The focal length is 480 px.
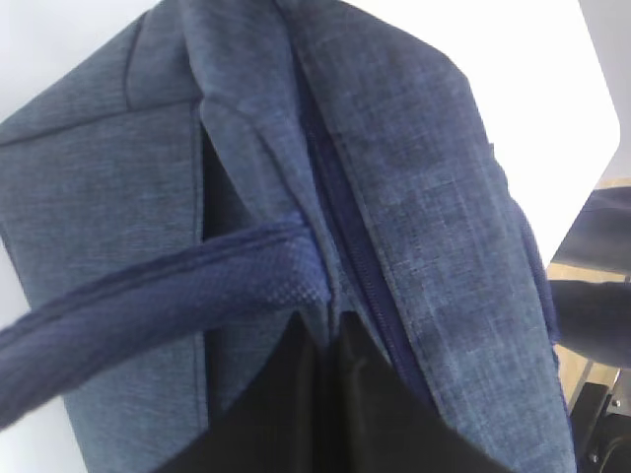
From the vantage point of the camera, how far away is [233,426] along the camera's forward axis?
0.072 metres

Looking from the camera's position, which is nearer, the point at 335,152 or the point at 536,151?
the point at 335,152

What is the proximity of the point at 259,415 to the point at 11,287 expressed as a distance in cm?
21.8

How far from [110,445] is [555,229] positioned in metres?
0.487

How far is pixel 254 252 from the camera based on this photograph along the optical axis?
0.105m

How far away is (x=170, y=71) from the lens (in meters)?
0.121

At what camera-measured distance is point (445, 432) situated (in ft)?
0.232

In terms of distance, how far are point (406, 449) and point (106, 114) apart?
0.106m

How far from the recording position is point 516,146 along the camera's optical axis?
454 millimetres

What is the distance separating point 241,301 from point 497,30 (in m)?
0.415

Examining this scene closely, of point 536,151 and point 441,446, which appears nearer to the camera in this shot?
point 441,446

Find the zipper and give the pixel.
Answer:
(360, 267)

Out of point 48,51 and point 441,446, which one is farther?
point 48,51

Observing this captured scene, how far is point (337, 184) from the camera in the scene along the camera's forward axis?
0.135 metres

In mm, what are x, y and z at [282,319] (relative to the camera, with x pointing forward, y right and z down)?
(114, -8, 23)

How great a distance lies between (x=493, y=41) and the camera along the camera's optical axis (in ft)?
1.406

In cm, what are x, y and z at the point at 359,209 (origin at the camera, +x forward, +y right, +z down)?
(13.5, 1.2, -0.3)

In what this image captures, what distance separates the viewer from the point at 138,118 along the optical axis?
0.408ft
